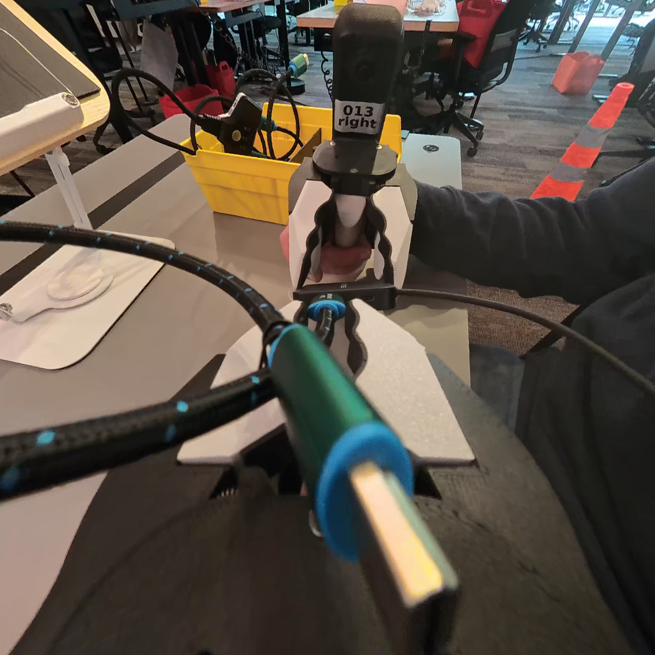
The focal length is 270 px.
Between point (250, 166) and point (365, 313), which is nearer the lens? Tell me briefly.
Point (365, 313) and point (250, 166) differ in depth, and the closer of them is point (365, 313).
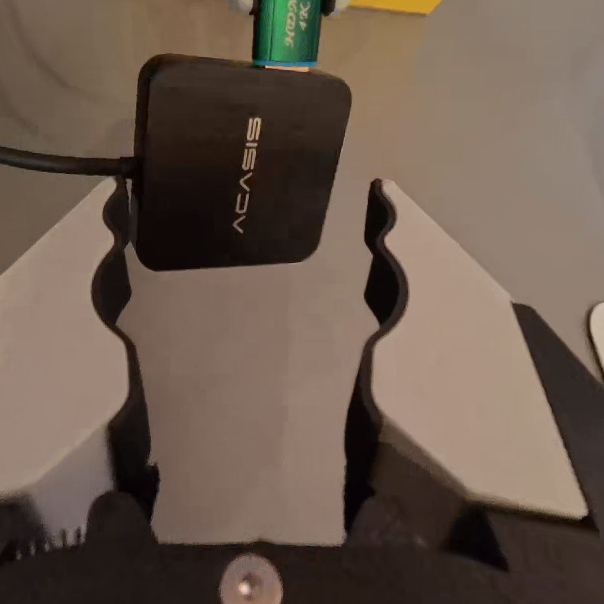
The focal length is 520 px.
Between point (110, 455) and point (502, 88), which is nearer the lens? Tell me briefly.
Point (502, 88) and point (110, 455) differ in depth, and the closer of them is point (110, 455).
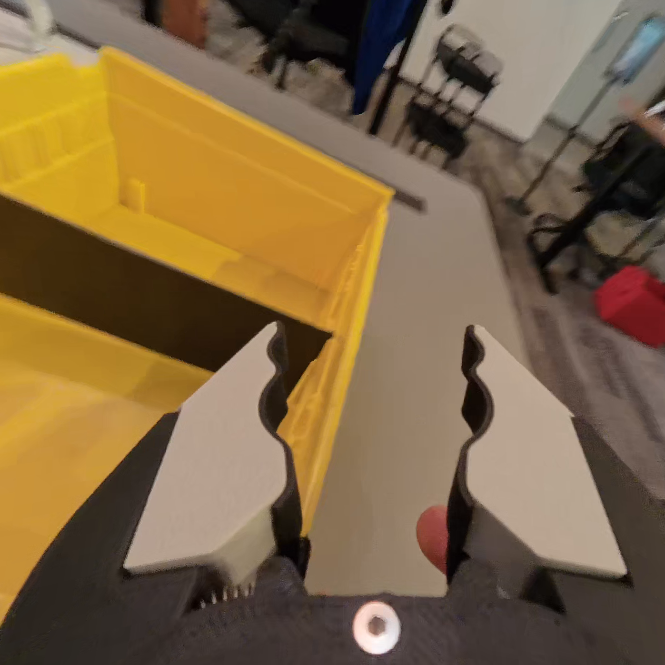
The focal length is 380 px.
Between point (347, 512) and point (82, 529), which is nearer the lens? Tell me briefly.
Point (82, 529) and point (347, 512) differ in depth, and the closer of them is point (82, 529).
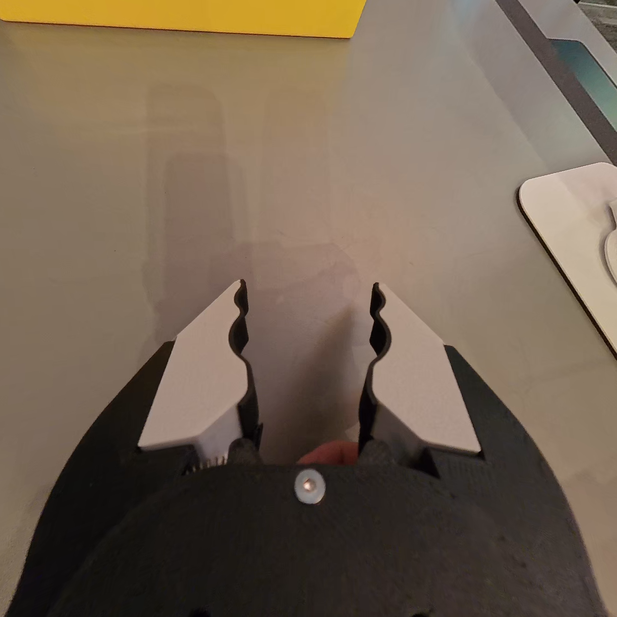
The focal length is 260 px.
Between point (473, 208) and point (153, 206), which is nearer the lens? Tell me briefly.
Point (153, 206) and point (473, 208) differ in depth, and the closer of them is point (153, 206).
